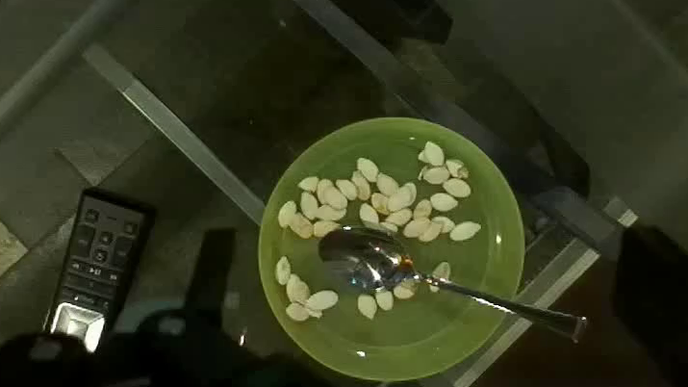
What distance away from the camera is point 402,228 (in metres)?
0.540

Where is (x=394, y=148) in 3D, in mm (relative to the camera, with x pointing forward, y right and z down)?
(530, 37, -34)

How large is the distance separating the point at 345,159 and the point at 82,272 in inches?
8.49

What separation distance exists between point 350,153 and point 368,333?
0.139 m

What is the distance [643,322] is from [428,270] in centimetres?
39.1

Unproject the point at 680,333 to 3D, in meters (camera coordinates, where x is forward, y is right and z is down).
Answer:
(0.140, 0.064, 0.027)

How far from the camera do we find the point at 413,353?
0.546m

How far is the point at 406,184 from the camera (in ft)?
1.753

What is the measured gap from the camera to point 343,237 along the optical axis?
1.744 ft

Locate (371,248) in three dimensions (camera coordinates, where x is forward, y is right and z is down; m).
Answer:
(0.531, 0.020, 0.041)

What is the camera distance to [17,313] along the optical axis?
1417 mm

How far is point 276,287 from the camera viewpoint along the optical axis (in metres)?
0.535

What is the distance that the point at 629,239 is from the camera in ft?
0.527

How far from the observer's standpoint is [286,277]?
0.534m

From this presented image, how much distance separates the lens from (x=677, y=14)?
1407 millimetres
